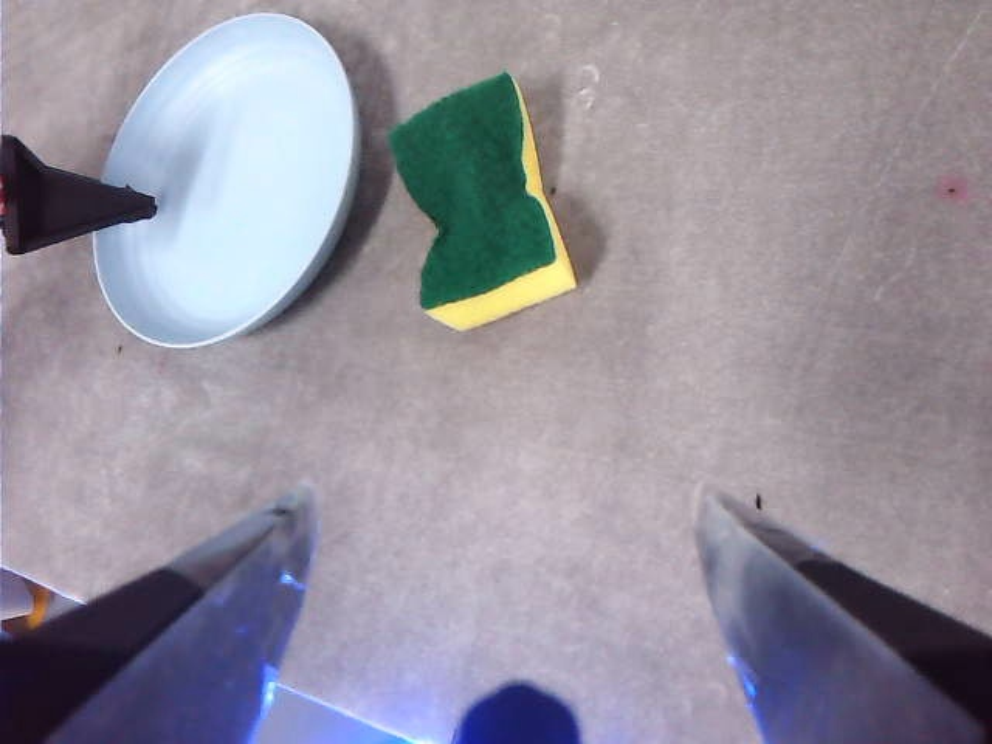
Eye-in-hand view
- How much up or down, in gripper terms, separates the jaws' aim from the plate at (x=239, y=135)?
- 0.051 meters up
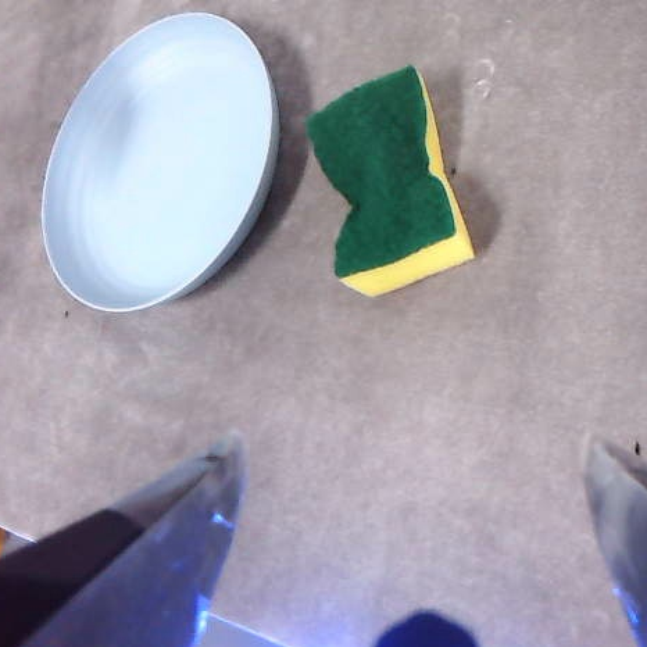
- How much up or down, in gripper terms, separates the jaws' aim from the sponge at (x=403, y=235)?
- 0.008 meters up
